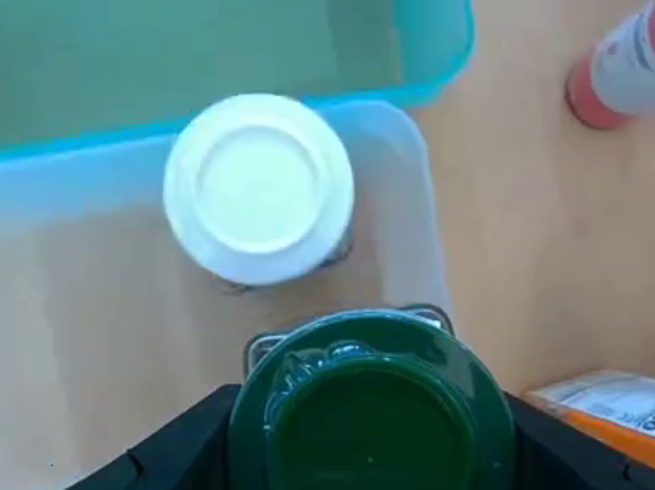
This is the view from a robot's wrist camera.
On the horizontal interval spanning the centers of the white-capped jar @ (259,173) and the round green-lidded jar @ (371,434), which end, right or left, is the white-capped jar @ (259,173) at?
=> left
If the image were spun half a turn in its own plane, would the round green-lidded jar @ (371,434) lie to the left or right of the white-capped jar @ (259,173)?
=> left
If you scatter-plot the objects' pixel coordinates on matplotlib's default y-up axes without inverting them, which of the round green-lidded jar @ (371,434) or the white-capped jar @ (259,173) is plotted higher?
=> the round green-lidded jar
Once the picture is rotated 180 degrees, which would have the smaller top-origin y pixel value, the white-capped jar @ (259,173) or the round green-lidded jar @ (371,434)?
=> the round green-lidded jar
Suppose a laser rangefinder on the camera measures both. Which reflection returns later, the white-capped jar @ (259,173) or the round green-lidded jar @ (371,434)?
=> the white-capped jar
